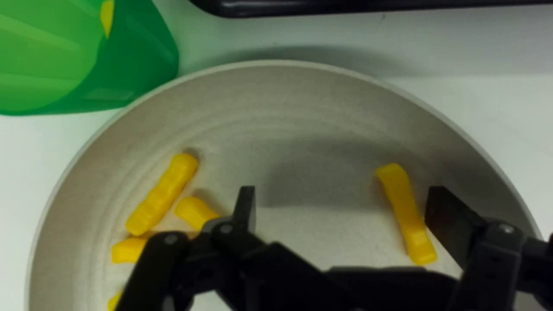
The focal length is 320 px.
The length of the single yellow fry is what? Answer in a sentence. Physically, the single yellow fry is about 2.2 inches in length.
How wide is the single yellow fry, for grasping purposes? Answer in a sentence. The single yellow fry has a width of 0.5 inches.
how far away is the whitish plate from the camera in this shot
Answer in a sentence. The whitish plate appears at a camera distance of 5.7 inches.
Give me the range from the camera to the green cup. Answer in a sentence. From the lens, the green cup is about 5.3 inches away.
